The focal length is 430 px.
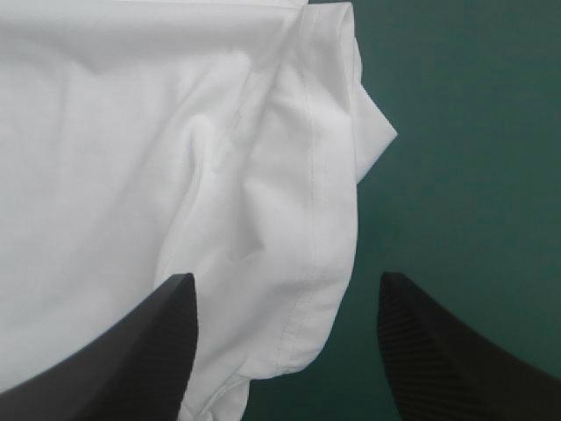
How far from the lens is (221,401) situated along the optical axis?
238 millimetres

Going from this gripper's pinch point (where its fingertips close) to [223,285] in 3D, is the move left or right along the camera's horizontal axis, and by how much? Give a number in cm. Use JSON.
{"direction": "left", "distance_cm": 3.1}

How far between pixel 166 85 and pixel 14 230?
11.6cm

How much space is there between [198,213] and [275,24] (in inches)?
4.21

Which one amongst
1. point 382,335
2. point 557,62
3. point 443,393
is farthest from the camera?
point 557,62

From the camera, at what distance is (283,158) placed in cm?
22.9

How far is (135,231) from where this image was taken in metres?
0.24

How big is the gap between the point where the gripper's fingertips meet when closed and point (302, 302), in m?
0.11

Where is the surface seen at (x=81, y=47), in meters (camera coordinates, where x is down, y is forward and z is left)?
(-0.076, 0.232, 0.105)

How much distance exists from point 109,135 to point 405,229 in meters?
0.17

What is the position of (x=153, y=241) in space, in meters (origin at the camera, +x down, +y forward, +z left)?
(0.028, 0.237, 0.069)

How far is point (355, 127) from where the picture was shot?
226mm

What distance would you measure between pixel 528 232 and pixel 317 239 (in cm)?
10.8

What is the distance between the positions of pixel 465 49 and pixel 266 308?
6.59 inches

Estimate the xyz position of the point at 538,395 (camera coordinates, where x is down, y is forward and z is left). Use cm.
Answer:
(3.1, 6.5, -3.9)

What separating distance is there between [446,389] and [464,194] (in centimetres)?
16.6

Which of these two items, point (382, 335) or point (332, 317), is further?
point (332, 317)

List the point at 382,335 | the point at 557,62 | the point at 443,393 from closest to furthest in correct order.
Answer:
1. the point at 443,393
2. the point at 382,335
3. the point at 557,62

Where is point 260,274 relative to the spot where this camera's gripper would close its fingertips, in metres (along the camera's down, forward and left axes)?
(0.012, 0.104, 0.011)

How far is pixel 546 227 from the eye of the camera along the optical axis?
224mm

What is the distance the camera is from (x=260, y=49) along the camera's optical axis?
227 mm

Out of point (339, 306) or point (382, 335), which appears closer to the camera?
point (382, 335)

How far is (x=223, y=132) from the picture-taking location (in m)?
0.23

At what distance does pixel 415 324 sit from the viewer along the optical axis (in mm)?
93

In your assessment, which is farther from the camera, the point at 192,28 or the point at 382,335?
the point at 192,28

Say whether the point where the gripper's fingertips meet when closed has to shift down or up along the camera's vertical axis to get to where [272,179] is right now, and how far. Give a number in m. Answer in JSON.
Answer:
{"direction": "up", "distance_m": 0.038}

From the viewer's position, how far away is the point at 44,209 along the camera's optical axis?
239mm
